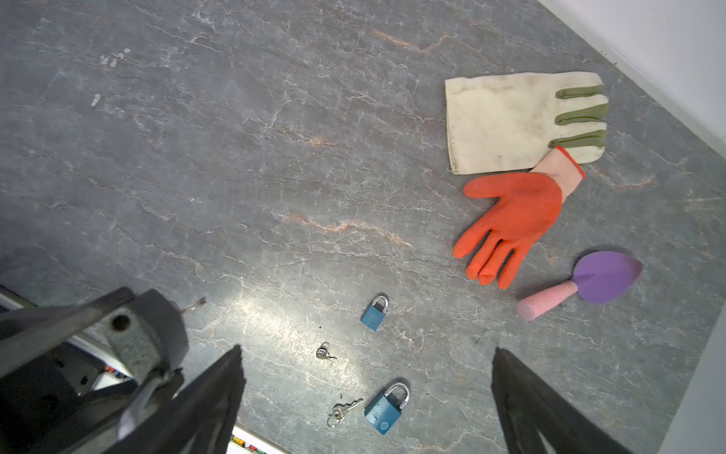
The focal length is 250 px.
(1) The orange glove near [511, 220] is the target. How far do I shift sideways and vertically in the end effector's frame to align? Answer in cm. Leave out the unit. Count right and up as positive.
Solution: [20, -7]
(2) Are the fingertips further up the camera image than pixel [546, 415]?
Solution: yes
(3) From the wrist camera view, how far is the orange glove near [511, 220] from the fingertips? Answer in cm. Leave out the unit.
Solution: 33
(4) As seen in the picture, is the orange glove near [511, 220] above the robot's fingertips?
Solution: yes
